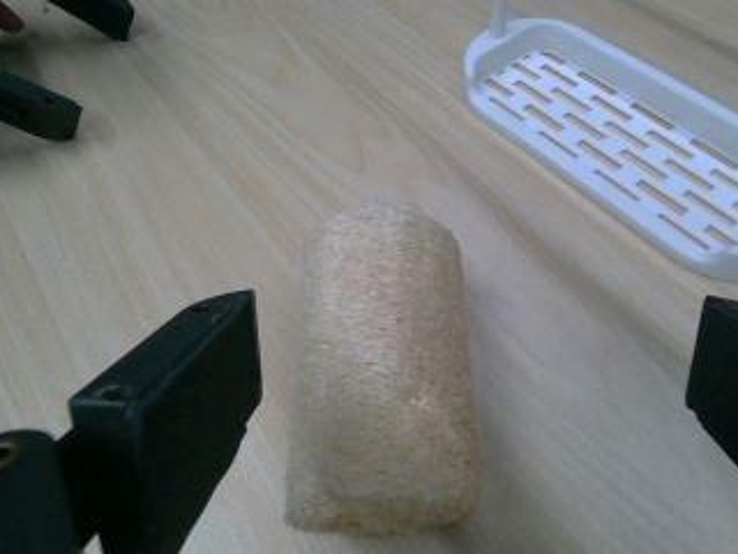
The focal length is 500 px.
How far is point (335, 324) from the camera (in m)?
0.126
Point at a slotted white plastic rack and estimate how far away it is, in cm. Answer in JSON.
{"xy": [711, 185], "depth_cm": 20.1}
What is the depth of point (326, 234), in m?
0.142
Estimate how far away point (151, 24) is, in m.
0.292
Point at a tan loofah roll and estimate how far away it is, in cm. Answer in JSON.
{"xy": [381, 478], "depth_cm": 10.6}
